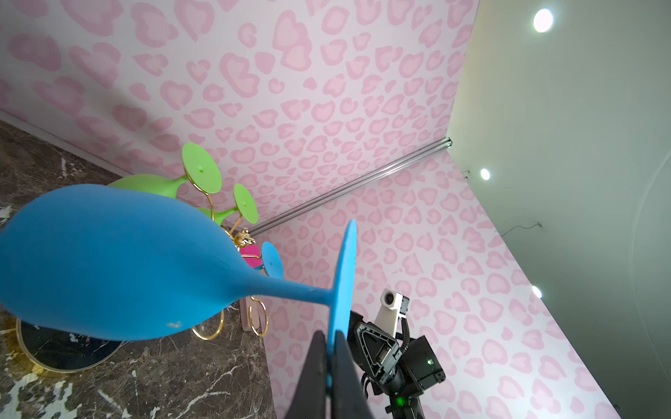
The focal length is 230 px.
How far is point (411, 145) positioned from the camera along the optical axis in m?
0.949

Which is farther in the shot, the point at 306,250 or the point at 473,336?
the point at 306,250

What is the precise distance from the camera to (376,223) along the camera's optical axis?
97.2 centimetres

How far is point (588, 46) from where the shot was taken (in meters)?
1.274

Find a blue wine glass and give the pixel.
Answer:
[109,261]

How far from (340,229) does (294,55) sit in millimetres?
644

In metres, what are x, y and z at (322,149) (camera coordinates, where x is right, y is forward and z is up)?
(-0.013, 0.798, 0.190)

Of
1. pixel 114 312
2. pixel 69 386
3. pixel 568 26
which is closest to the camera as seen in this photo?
pixel 114 312

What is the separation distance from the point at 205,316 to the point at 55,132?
624 mm

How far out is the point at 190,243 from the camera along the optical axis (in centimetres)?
12.2

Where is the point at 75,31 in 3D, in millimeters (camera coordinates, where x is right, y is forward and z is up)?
(-392, 366, 261)

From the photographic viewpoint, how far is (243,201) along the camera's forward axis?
0.434 metres

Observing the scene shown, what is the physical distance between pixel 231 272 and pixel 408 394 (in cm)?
47.7

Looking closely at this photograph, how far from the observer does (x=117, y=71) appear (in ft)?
1.397

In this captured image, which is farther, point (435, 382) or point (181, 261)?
point (435, 382)

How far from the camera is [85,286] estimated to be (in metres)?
0.104

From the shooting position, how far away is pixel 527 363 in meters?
0.714

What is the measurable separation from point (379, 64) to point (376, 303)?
2.423 ft
